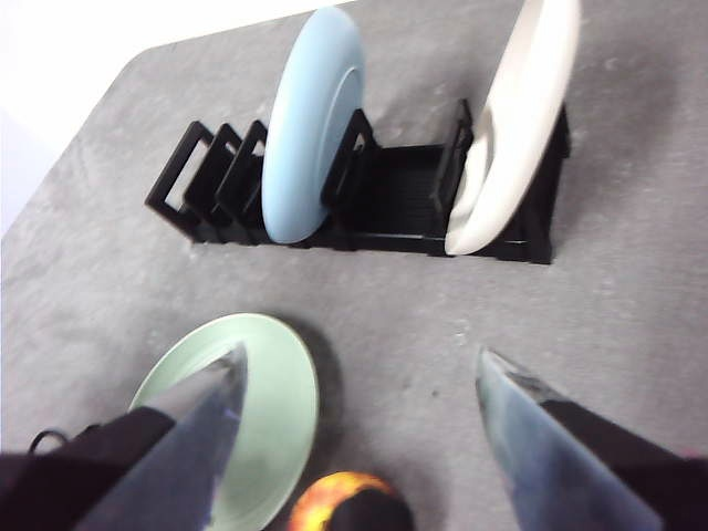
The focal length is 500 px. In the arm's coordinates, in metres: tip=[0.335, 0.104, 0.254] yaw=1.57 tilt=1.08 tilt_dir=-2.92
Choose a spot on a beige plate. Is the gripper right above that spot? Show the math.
Beige plate: at (516, 111)
Going straight down, the gripper lands at: (505, 528)
Error right in the picture ≈ 0.060 m
Error up in the picture ≈ 0.162 m
Picture right, in the arm's axes = (cos(yaw), sin(yaw)) = (cos(1.57), sin(1.57)) = (0.001, 1.000)
Picture up, in the arm's axes = (-sin(yaw), cos(yaw)) = (-1.000, 0.001)
Move = error right × picture right + error up × picture up = 0.060 × (0.001, 1.000) + 0.162 × (-1.000, 0.001) = (-0.162, 0.060) m
New position = tip + move = (0.335, 0.104) + (-0.162, 0.060) = (0.173, 0.164) m
Distance to move = √((-0.162)² + 0.060²) = 0.173 m
Lined up (within 0.02 m)? 0.173 ≥ 0.02, so no
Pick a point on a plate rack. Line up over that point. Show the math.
Plate rack: at (387, 206)
Going straight down, the gripper lands at: (505, 528)
Error right in the picture ≈ -0.061 m
Error up in the picture ≈ 0.279 m
Picture right, in the arm's axes = (cos(yaw), sin(yaw)) = (cos(1.57), sin(1.57)) = (0.001, 1.000)
Picture up, in the arm's axes = (-sin(yaw), cos(yaw)) = (-1.000, 0.001)
Move = error right × picture right + error up × picture up = -0.061 × (0.001, 1.000) + 0.279 × (-1.000, 0.001) = (-0.279, -0.061) m
New position = tip + move = (0.335, 0.104) + (-0.279, -0.061) = (0.056, 0.043) m
Distance to move = √((-0.279)² + (-0.061)²) = 0.286 m
Lined up before moving (within 0.02 m)? 0.286 ≥ 0.02, so no
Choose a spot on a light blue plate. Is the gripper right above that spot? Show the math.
Light blue plate: at (309, 122)
Going straight down, the gripper lands at: (505, 528)
Error right in the picture ≈ -0.068 m
Error up in the picture ≈ 0.226 m
Picture right, in the arm's axes = (cos(yaw), sin(yaw)) = (cos(1.57), sin(1.57)) = (0.001, 1.000)
Picture up, in the arm's axes = (-sin(yaw), cos(yaw)) = (-1.000, 0.001)
Move = error right × picture right + error up × picture up = -0.068 × (0.001, 1.000) + 0.226 × (-1.000, 0.001) = (-0.226, -0.068) m
New position = tip + move = (0.335, 0.104) + (-0.226, -0.068) = (0.109, 0.036) m
Distance to move = √((-0.226)² + (-0.068)²) = 0.236 m
Lined up (within 0.02 m)? 0.236 ≥ 0.02, so no
